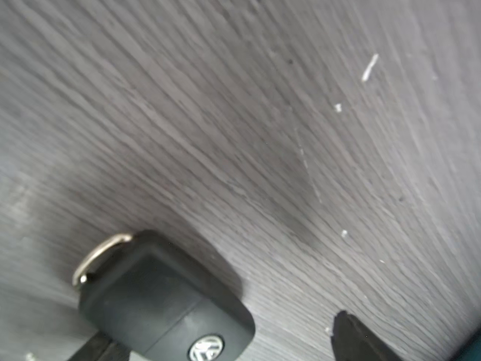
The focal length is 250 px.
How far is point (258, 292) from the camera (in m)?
0.111
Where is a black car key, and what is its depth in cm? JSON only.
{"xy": [151, 300], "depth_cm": 7.7}
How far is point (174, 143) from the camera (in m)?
0.079
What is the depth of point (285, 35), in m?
0.079
